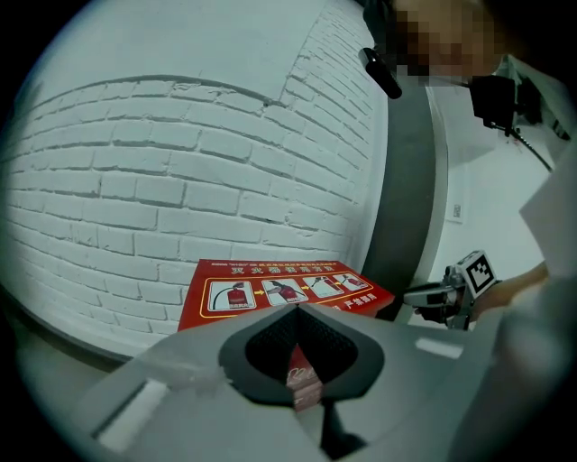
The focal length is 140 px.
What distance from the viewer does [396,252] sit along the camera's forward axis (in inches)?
15.54

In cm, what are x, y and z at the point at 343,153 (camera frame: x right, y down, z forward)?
(17.4, -25.9, 39.3)

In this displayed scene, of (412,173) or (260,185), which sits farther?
(412,173)

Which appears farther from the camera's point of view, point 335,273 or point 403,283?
point 403,283

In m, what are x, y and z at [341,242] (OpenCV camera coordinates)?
(0.179, 0.034, 0.464)

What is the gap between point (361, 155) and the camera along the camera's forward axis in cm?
42.8

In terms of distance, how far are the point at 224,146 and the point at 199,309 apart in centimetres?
31.1

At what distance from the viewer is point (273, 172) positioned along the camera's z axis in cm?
31.7

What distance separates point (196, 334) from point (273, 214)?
30.4 cm

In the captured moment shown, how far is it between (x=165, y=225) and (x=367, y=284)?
46.0cm

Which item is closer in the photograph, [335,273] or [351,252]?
[335,273]

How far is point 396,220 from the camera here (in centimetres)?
40.5

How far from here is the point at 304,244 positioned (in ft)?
1.31

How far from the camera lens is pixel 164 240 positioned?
9.48 inches

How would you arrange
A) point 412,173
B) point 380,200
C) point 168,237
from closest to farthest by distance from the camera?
1. point 168,237
2. point 412,173
3. point 380,200

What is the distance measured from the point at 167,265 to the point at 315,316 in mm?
351

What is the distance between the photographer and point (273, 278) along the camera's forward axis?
24.2 cm

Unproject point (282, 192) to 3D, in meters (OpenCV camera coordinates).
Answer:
(-0.021, -0.102, 0.338)

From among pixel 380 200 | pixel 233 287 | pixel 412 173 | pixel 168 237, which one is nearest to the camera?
pixel 233 287

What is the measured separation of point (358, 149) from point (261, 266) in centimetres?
50.1

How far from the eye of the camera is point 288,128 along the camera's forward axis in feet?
1.00

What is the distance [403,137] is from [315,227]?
0.51 metres

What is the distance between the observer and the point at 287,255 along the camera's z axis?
0.38 metres
